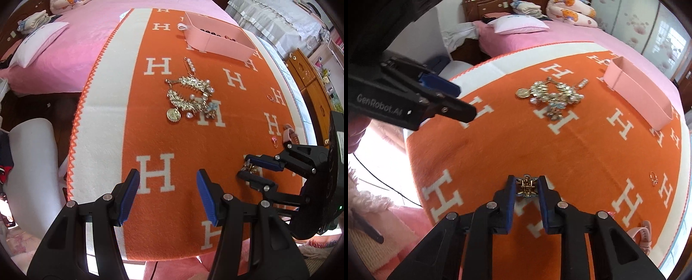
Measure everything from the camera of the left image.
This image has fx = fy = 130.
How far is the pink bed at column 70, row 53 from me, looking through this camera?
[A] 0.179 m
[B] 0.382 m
[B]
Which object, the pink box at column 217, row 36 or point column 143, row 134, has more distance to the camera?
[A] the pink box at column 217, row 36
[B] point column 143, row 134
[A]
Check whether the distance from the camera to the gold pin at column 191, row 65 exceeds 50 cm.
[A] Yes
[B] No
[B]
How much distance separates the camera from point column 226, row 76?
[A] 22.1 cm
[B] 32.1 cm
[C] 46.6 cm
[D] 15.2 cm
[A]
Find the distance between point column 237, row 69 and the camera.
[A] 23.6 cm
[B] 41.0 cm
[A]
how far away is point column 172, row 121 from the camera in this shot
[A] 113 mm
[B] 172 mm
[B]
